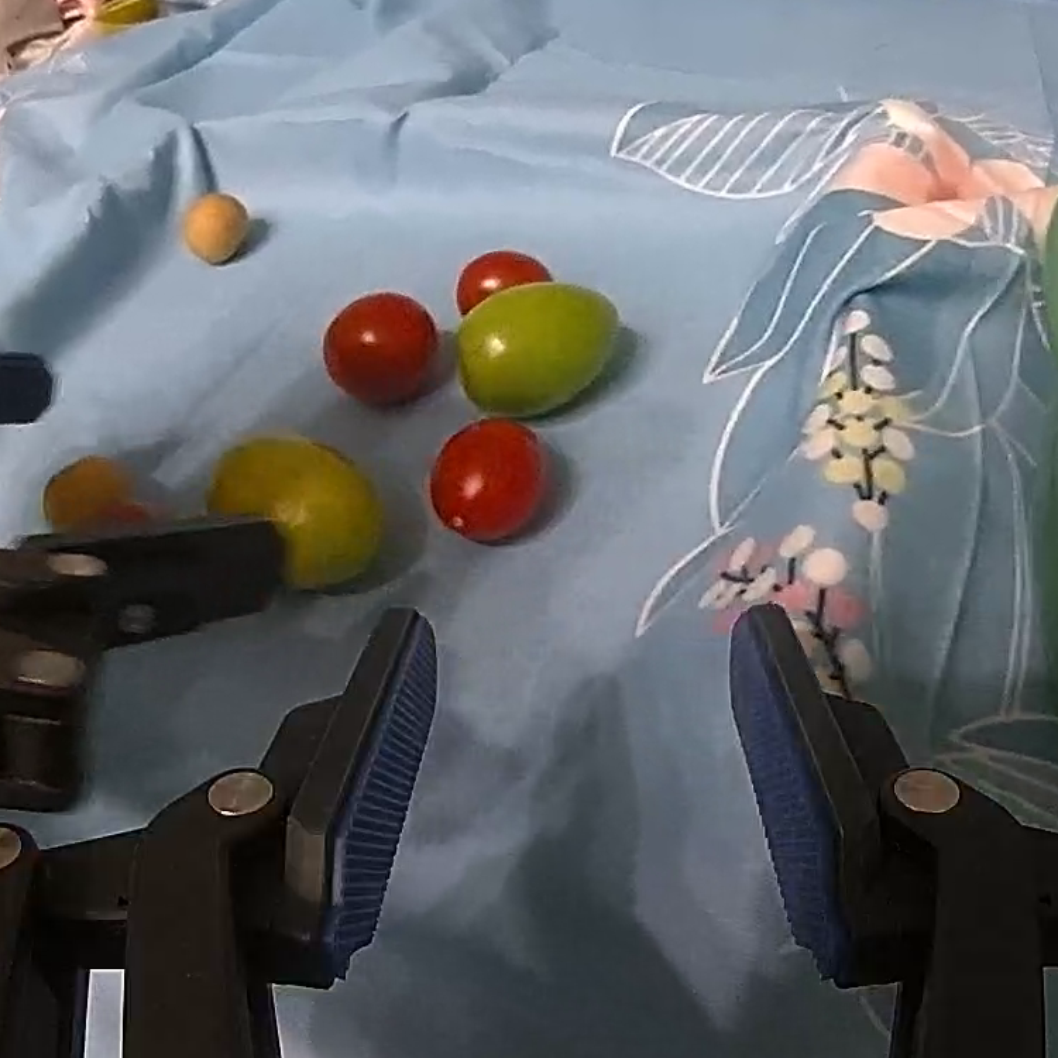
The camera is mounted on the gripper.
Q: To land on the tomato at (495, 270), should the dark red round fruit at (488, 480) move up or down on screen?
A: up
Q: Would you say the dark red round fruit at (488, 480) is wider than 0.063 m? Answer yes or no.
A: no
